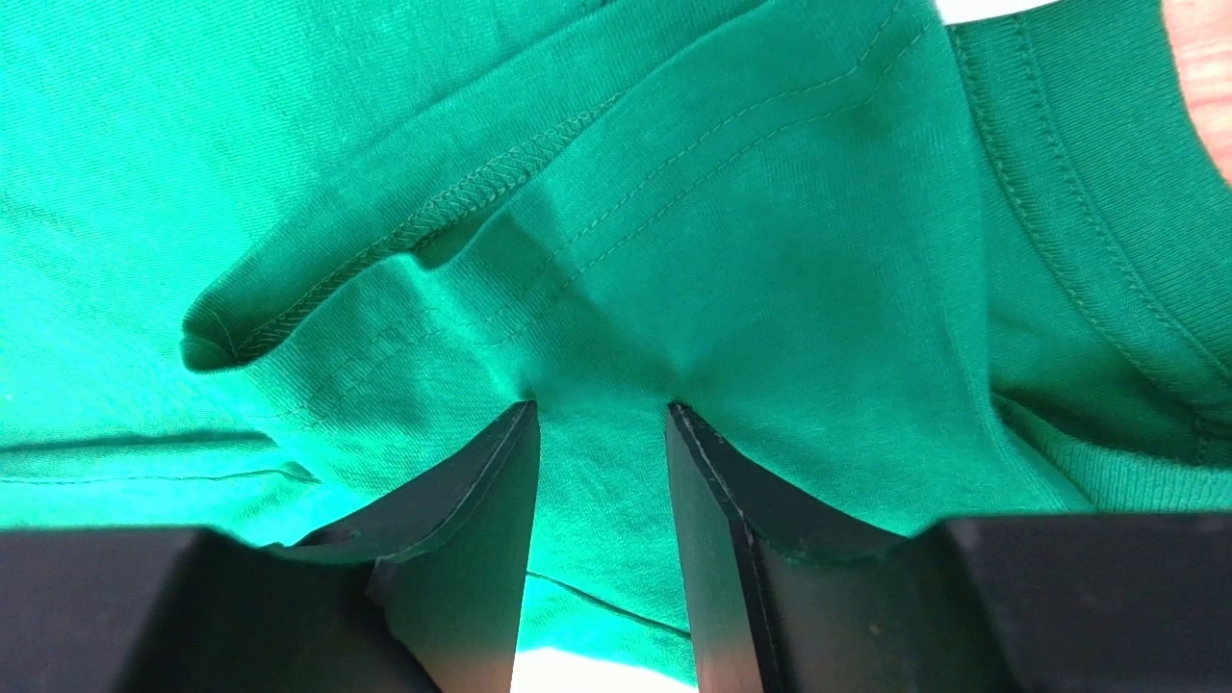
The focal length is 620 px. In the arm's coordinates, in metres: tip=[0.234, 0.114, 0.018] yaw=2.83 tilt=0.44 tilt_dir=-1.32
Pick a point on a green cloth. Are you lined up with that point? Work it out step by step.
Green cloth: at (840, 219)
Going straight down, the gripper lands at: (607, 412)
Offset right in the image ≈ 0.046 m
Offset up in the image ≈ 0.050 m
Image right, in the arm's axes = (cos(yaw), sin(yaw)) = (cos(2.83), sin(2.83)) = (-0.952, 0.307)
Image up, in the arm's axes = (-sin(yaw), cos(yaw)) = (-0.307, -0.952)
Move = offset right · image right + offset up · image up = 0.046 · (-0.952, 0.307) + 0.050 · (-0.307, -0.952) = (-0.059, -0.033) m
Goal = tip + move = (0.234, 0.114) + (-0.059, -0.033) = (0.175, 0.081) m
Distance to move = √((-0.059)² + (-0.033)²) = 0.068 m
Lined up (within 0.02 m)? 0.068 ≥ 0.02, so no
